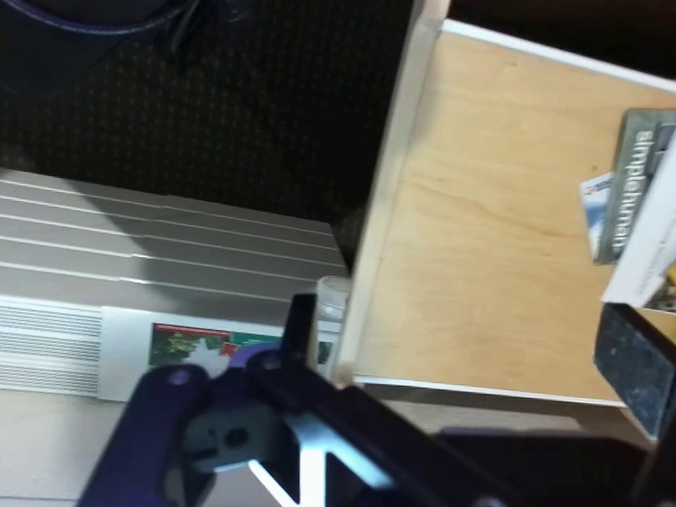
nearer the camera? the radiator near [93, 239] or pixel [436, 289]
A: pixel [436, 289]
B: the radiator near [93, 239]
A

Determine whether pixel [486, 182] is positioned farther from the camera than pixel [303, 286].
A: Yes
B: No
B

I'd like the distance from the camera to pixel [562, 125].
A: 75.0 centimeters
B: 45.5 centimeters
B

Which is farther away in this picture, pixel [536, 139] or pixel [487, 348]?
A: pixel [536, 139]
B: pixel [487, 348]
B

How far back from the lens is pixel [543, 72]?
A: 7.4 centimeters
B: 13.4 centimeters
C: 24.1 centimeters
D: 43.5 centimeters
D

